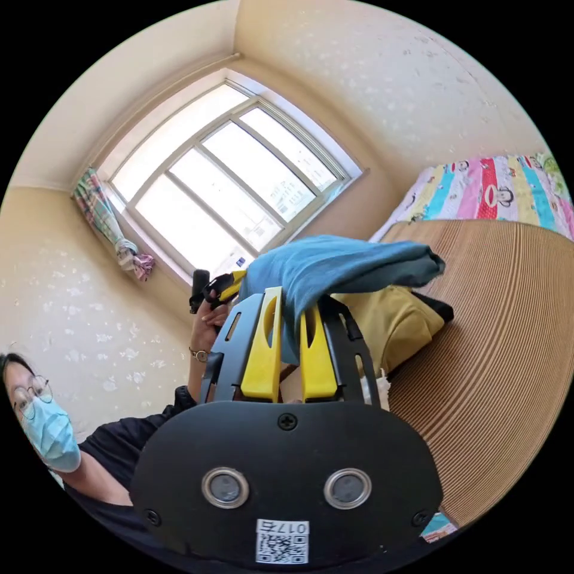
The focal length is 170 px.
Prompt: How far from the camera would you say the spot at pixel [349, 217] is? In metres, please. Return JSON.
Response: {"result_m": 1.3}

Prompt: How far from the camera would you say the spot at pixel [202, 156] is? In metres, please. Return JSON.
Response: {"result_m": 1.1}

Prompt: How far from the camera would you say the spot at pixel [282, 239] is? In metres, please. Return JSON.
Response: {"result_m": 1.3}

